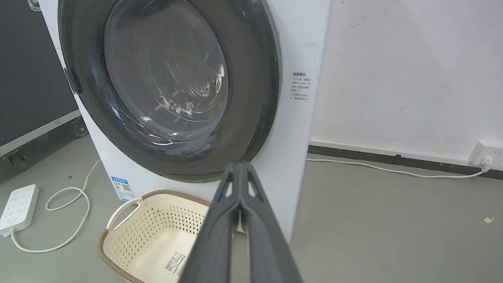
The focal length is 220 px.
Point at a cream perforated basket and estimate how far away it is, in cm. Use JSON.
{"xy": [145, 246], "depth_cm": 63.6}
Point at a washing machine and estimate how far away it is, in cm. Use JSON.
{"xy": [192, 71], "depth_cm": 45.2}
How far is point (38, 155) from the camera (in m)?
1.141
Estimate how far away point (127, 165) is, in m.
0.652
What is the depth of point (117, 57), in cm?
48.3
